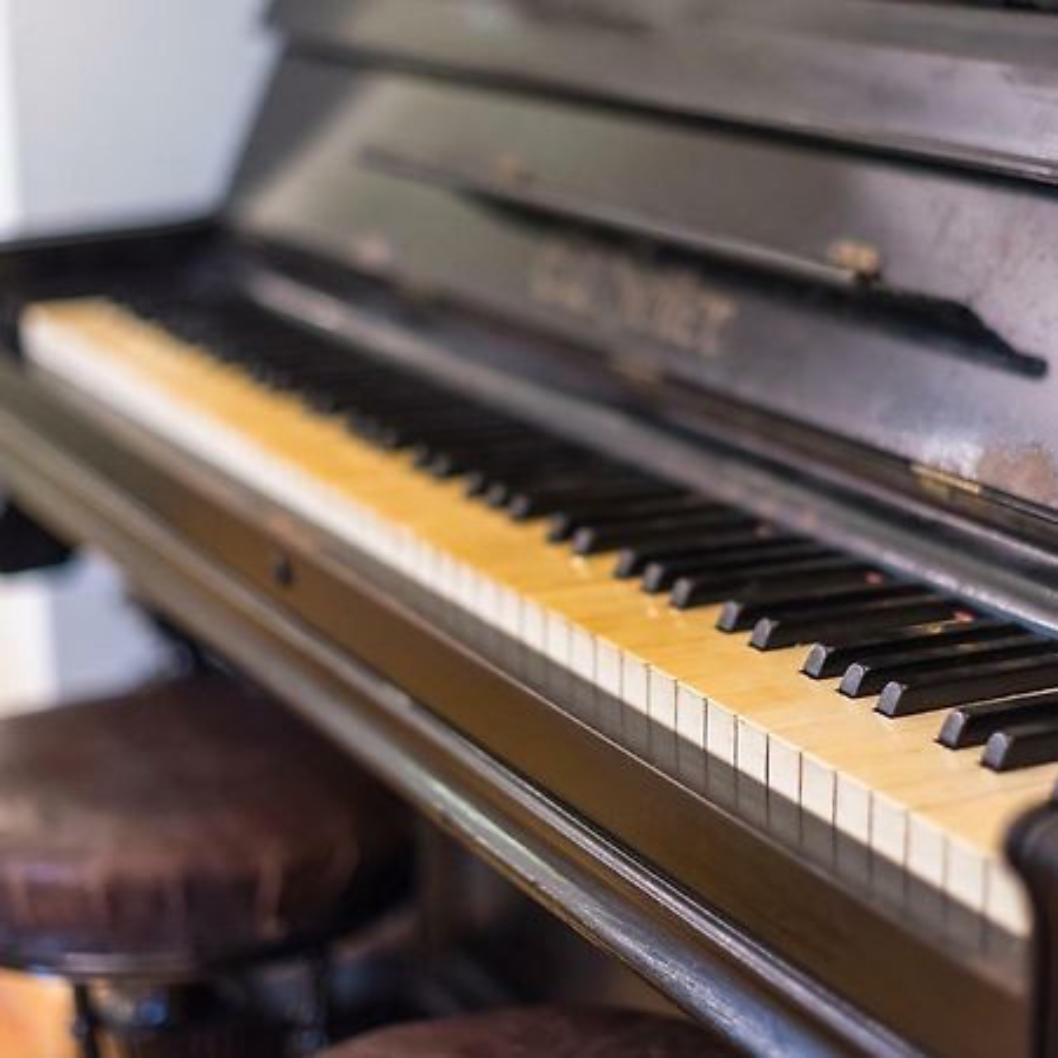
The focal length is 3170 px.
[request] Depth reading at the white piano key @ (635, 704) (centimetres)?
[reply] approx. 106.7 cm
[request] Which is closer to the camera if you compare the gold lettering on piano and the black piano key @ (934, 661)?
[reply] the black piano key
